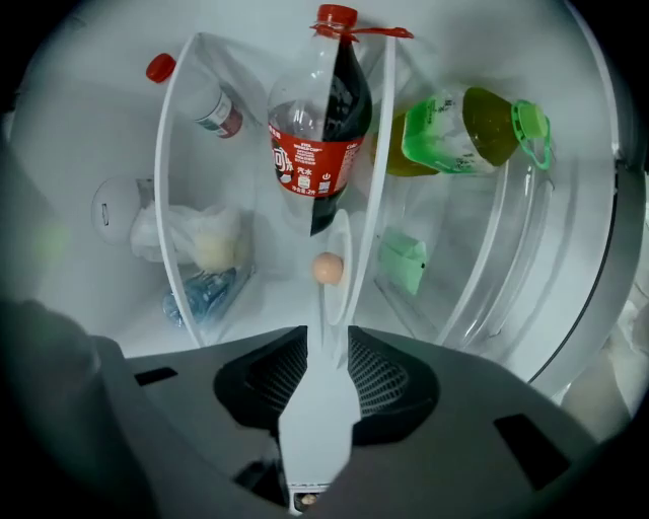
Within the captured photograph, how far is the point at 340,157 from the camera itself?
5.28 inches

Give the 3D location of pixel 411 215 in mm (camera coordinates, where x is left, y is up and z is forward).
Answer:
(-235, 111, 376)

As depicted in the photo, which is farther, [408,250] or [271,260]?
[271,260]

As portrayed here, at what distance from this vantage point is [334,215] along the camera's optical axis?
10.35 inches

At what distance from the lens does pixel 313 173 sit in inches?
5.86

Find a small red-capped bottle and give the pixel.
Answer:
(208, 102)

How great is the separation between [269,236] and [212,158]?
0.262 metres

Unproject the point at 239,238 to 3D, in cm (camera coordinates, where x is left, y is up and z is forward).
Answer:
(19.1, 4.0, 31.9)

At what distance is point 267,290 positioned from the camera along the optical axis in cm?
35.3

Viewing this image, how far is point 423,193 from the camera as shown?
0.353 m

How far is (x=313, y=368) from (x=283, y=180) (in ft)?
0.852

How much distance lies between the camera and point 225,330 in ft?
0.737

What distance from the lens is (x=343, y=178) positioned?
169 millimetres

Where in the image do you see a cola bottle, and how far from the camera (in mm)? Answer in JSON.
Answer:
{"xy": [316, 133], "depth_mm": 110}

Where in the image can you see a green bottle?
[465,133]

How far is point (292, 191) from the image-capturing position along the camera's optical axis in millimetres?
180

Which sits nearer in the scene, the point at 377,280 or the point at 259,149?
the point at 259,149

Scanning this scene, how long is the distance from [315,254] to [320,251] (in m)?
0.016

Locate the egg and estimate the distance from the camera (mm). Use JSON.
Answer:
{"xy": [328, 267], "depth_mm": 178}

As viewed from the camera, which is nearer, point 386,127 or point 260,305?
point 386,127

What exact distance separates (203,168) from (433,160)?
1.643 feet
